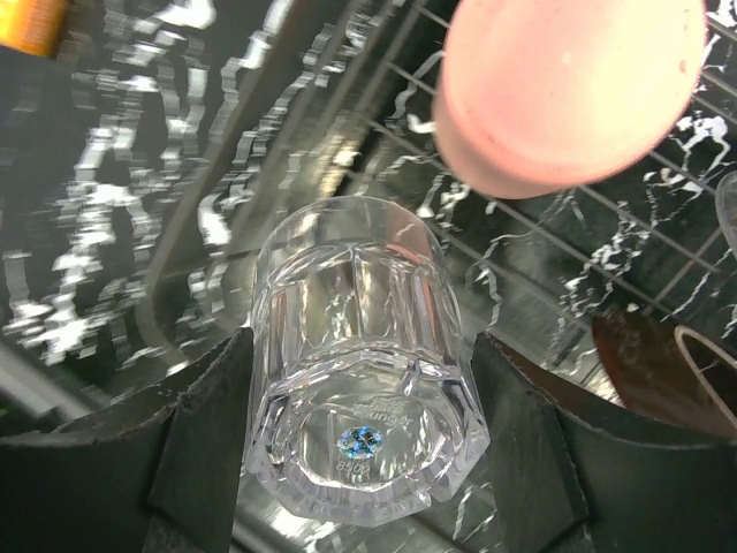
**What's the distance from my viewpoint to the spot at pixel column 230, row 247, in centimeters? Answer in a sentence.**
The spot at pixel column 230, row 247 appears at a camera distance of 30.3 centimeters.

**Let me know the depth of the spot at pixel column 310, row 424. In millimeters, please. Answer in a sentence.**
The camera is separated from the spot at pixel column 310, row 424 by 128 millimeters.

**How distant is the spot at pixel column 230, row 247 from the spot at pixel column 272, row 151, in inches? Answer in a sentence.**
Taking depth into account, the spot at pixel column 272, row 151 and the spot at pixel column 230, row 247 are 2.8 inches apart.

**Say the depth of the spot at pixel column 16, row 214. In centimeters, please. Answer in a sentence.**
The spot at pixel column 16, row 214 lies at roughly 33.0 centimeters from the camera.

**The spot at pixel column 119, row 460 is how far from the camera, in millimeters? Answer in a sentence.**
The spot at pixel column 119, row 460 lies at roughly 65 millimeters from the camera.

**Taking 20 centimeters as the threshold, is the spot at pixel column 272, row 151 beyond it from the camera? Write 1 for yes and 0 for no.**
1

